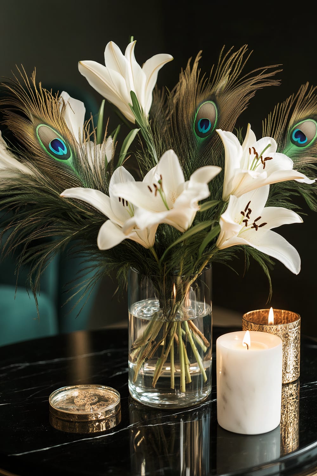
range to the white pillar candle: 109.6 centimetres
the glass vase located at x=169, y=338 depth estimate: 116.4 centimetres
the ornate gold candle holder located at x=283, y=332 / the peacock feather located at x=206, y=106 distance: 34.8 centimetres
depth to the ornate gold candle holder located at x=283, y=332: 124.0 centimetres
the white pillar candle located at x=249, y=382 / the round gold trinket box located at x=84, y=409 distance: 23.3 centimetres
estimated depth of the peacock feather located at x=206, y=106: 118.0 centimetres
